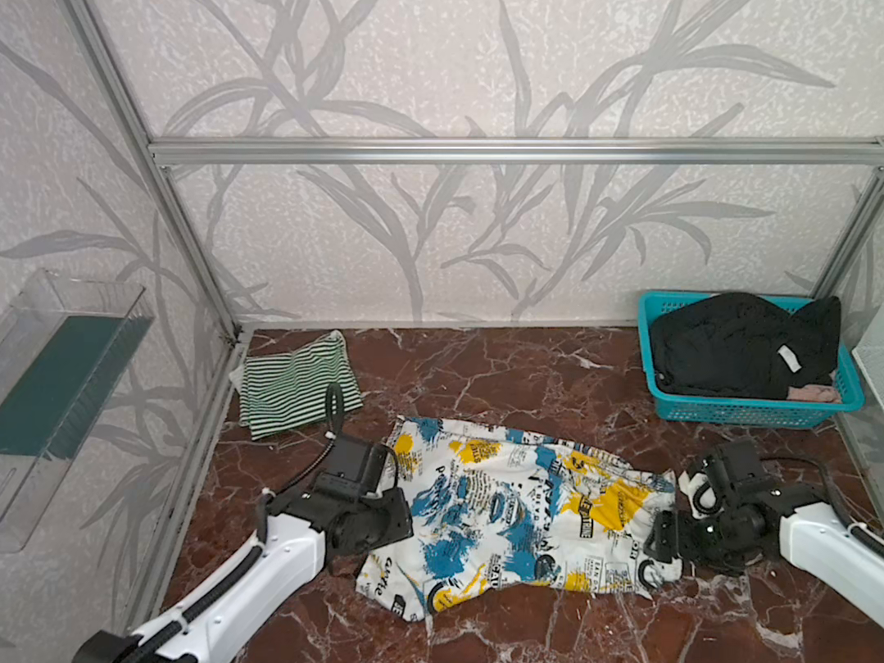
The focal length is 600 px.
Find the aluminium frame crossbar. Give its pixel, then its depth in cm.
(165, 150), 95.7 cm
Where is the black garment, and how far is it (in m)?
(741, 346), 1.066 m
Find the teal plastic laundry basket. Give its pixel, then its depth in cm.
(812, 406), 102.7 cm
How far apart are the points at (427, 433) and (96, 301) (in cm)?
53.7
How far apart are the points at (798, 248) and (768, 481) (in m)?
0.63
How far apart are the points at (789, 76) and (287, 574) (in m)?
0.96
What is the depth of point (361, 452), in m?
0.68
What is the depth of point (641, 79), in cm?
91.0
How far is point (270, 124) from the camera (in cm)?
95.5
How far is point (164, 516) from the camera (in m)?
1.02
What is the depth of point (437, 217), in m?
1.09
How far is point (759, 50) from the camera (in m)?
0.88
